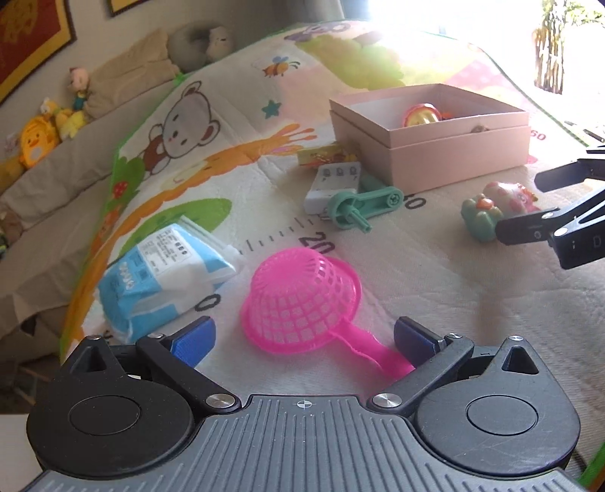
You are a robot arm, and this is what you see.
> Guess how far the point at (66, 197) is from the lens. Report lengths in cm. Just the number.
101
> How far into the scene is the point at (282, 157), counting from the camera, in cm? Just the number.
39
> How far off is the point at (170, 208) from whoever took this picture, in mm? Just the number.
361
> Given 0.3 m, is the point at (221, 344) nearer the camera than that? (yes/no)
Yes.
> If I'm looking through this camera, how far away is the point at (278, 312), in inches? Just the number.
6
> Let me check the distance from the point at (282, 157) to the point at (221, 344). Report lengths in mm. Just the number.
295
